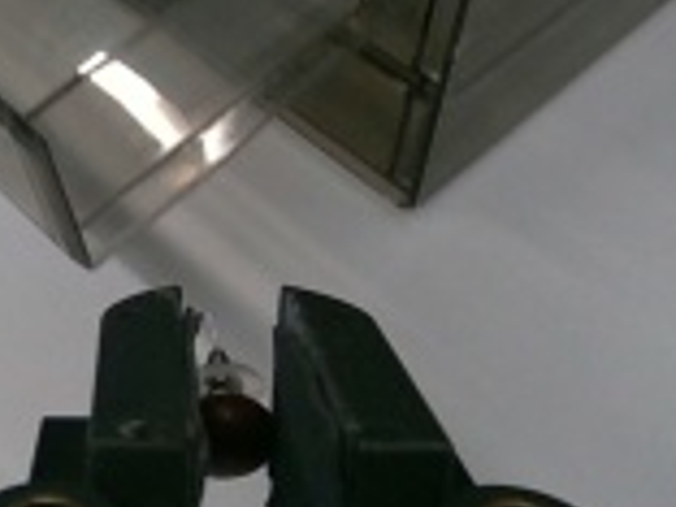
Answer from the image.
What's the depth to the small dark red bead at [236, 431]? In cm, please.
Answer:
9.5 cm.
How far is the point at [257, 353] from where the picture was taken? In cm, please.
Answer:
20.1 cm.
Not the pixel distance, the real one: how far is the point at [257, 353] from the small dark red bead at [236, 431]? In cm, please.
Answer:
10.7 cm.
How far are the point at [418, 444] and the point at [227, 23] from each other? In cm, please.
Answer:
7.6 cm.
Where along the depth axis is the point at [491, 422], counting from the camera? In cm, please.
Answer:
19.8 cm.
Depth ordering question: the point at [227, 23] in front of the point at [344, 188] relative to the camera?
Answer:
Yes.
